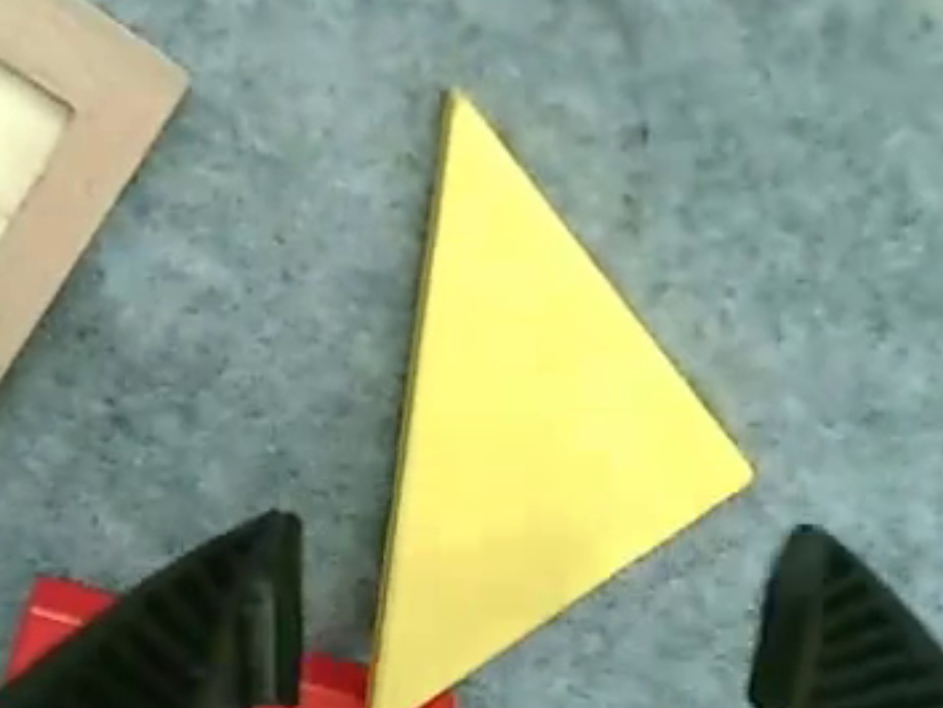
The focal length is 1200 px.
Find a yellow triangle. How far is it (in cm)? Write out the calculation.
Location: (558, 443)
Edge pixels: (408, 410), (738, 453)
Size in pixels = √((738 - 408)² + (453 - 410)²) = 333 px
Physical size ≈ 4.6 cm
Distance = focal length × physical size / size in pixels = 1200 × 4.6 / 333 = 16.6 cm
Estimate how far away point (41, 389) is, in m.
0.17
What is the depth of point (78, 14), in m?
0.14
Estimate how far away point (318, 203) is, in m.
0.16
